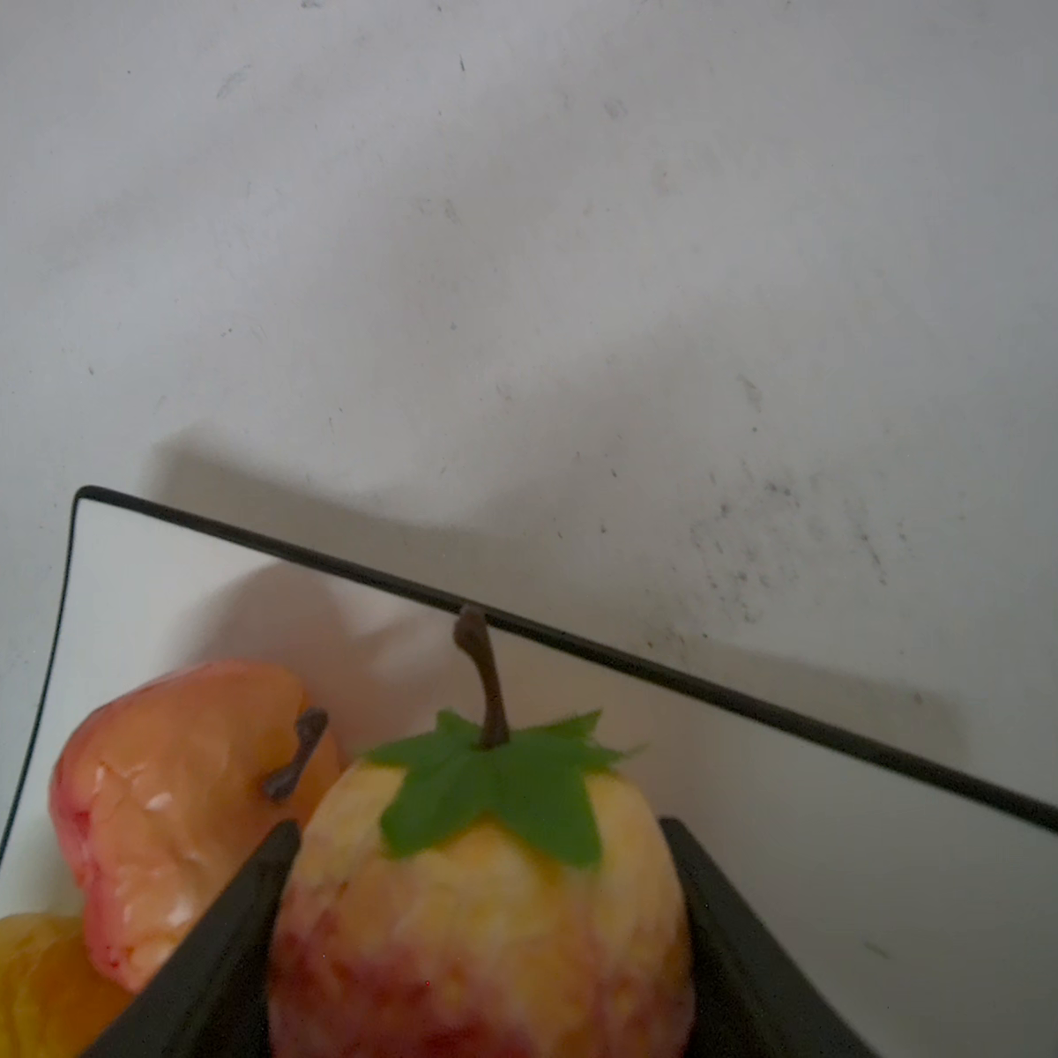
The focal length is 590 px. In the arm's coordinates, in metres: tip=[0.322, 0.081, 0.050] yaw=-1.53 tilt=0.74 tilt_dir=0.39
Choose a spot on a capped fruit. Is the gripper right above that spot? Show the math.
Capped fruit: at (478, 915)
Spot straight below the gripper: (471, 855)
Gap right in the picture ≈ 0.010 m
Gap up in the picture ≈ 0.004 m
Picture right, in the arm's axes = (cos(yaw), sin(yaw)) = (cos(-1.53), sin(-1.53)) = (0.041, -0.999)
Picture up, in the arm's axes = (-sin(yaw), cos(yaw)) = (0.999, 0.041)
Move = gap right × picture right + gap up × picture up = 0.010 × (0.041, -0.999) + 0.004 × (0.999, 0.041) = (0.004, -0.010) m
New position = tip + move = (0.322, 0.081) + (0.004, -0.010) = (0.326, 0.071) m
Distance to move = √(0.004² + (-0.010)²) = 0.011 m
Lined up (within 0.02 m)? 0.011 < 0.02, so yes
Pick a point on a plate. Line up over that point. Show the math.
Plate: at (876, 880)
Spot straight below the gripper: (471, 855)
Gap right in the picture ≈ 0.062 m
Gap up in the picture ≈ -0.005 m
Picture right, in the arm's axes = (cos(yaw), sin(yaw)) = (cos(-1.53), sin(-1.53)) = (0.041, -0.999)
Picture up, in the arm's axes = (-sin(yaw), cos(yaw)) = (0.999, 0.041)
Move = gap right × picture right + gap up × picture up = 0.062 × (0.041, -0.999) + (-0.005) × (0.999, 0.041) = (-0.002, -0.062) m
New position = tip + move = (0.322, 0.081) + (-0.002, -0.062) = (0.320, 0.019) m
Distance to move = √((-0.002)² + (-0.062)²) = 0.062 m
Lined up before moving (within 0.02 m)? 0.062 ≥ 0.02, so no
